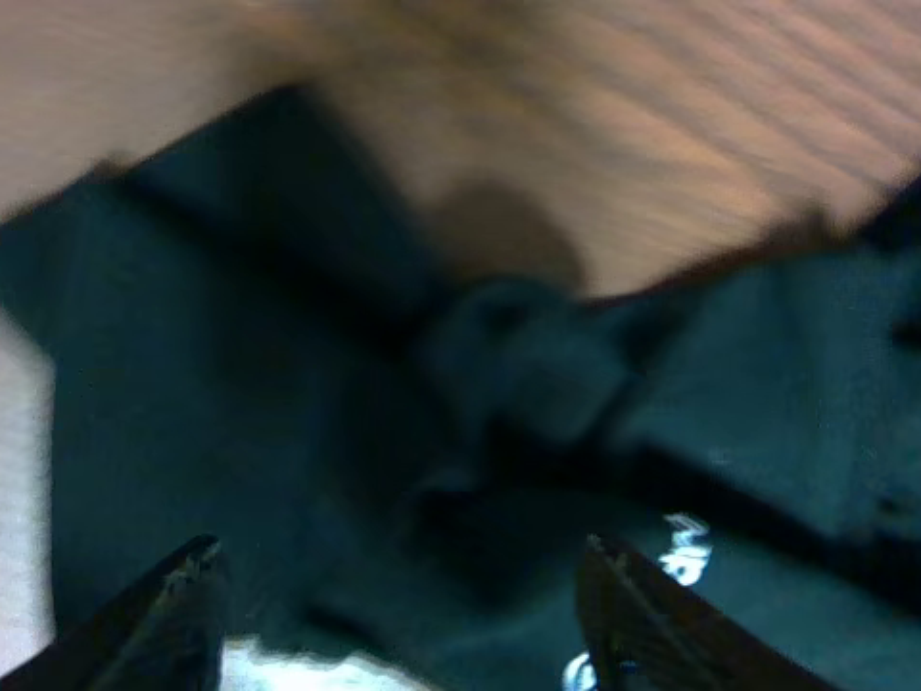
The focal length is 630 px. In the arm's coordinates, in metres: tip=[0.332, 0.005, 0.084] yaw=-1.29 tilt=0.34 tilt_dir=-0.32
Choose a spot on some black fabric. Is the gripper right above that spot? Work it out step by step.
Black fabric: at (348, 413)
Going straight down, the gripper lands at: (350, 429)
Gap right in the picture ≈ 0.000 m
Gap up in the picture ≈ 0.004 m
Picture right, in the arm's axes = (cos(yaw), sin(yaw)) = (cos(-1.29), sin(-1.29)) = (0.277, -0.961)
Picture up, in the arm's axes = (-sin(yaw), cos(yaw)) = (0.961, 0.277)
Move = gap right × picture right + gap up × picture up = 0.000 × (0.277, -0.961) + 0.004 × (0.961, 0.277) = (0.004, 0.001) m
Goal = tip + move = (0.332, 0.005) + (0.004, 0.001) = (0.336, 0.006) m
Length of the move = √(0.004² + 0.001²) = 0.004 m
Lined up (within 0.02 m)? 0.004 < 0.02, so yes
